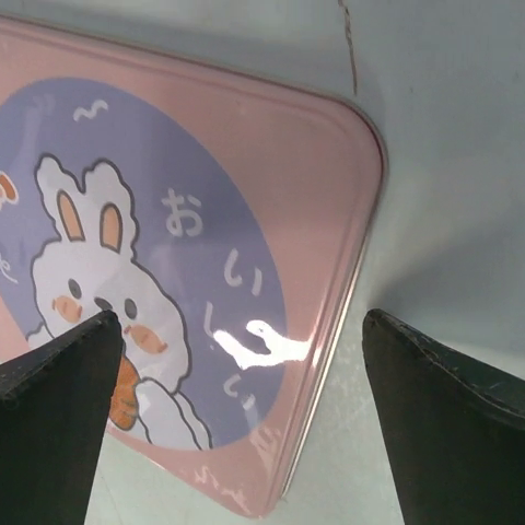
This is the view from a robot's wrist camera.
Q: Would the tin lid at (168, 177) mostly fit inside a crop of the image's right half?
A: no
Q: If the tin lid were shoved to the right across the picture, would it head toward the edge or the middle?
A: the middle
